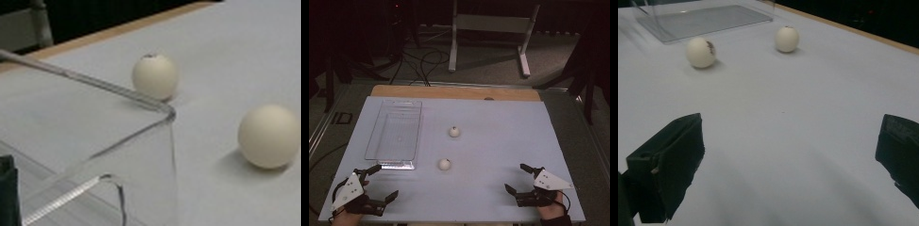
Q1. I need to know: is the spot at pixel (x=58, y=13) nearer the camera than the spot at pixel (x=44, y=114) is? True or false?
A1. false

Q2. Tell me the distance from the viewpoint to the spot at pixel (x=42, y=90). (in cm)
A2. 25.8 cm

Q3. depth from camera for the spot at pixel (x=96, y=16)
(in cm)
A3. 217.5 cm

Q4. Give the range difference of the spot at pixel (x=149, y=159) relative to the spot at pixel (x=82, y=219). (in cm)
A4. -7.1 cm

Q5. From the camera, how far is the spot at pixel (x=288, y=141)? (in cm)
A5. 25.4 cm

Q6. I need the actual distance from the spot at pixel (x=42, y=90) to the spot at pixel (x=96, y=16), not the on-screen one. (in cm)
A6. 197.9 cm

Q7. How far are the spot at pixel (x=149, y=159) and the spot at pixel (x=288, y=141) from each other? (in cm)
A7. 12.0 cm

